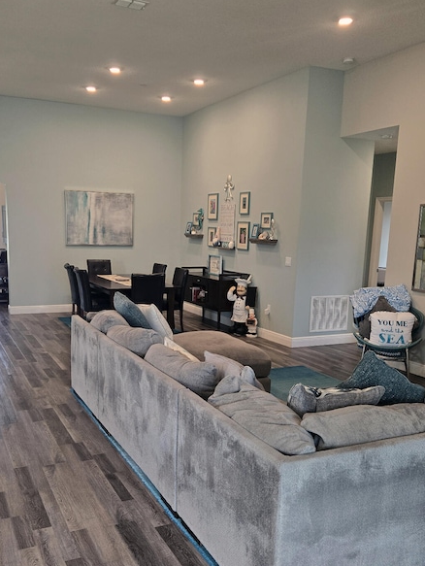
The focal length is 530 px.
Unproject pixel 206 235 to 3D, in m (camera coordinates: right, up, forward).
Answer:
(-0.11, 0.79, 9.05)

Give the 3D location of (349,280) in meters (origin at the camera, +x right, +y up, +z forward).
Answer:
(1.84, 0.03, 7.26)

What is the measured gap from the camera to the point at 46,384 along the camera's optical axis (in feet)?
16.1

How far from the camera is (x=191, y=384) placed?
8.74 feet

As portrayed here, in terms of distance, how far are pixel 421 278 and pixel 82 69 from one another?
477 centimetres

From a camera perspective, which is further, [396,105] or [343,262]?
[343,262]

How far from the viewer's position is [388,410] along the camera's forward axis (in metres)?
2.17

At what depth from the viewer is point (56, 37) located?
5.62 meters

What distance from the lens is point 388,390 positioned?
2.37 meters

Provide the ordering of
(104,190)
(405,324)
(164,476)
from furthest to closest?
(104,190)
(405,324)
(164,476)

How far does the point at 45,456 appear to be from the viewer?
341 centimetres

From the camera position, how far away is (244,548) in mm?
2020

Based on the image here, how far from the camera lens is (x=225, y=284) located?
768cm

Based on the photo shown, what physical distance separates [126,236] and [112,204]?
0.62 metres

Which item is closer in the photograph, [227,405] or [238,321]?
[227,405]

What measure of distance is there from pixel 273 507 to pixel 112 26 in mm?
4891

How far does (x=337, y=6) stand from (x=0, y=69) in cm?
434

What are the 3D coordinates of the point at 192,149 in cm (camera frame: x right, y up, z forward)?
(-35, 231, 949)

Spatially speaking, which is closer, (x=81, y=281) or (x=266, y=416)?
(x=266, y=416)

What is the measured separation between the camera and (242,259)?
26.3 feet

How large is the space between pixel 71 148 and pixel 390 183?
5.55 metres

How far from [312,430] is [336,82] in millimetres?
5765

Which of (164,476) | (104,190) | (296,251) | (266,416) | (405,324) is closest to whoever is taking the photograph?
(266,416)
